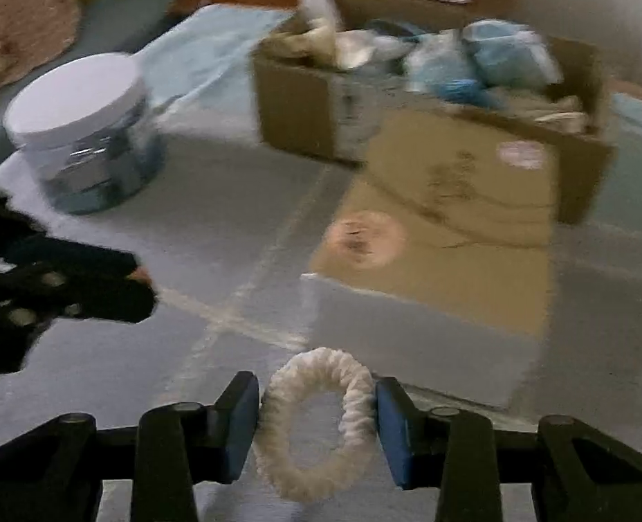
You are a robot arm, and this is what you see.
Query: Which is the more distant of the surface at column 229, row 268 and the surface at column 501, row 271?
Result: The surface at column 229, row 268.
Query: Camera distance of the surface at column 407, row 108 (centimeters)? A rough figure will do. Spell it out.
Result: Twenty-eight centimetres.
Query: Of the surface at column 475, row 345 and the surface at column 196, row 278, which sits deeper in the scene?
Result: The surface at column 196, row 278.
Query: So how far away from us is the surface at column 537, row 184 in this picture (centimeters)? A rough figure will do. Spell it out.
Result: Twenty-three centimetres.
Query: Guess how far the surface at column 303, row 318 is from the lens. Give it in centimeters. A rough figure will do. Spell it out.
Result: Twenty-six centimetres.
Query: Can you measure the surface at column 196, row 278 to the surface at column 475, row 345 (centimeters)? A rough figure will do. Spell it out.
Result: Sixteen centimetres.
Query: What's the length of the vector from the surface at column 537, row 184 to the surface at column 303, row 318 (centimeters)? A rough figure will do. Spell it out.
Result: Thirteen centimetres.
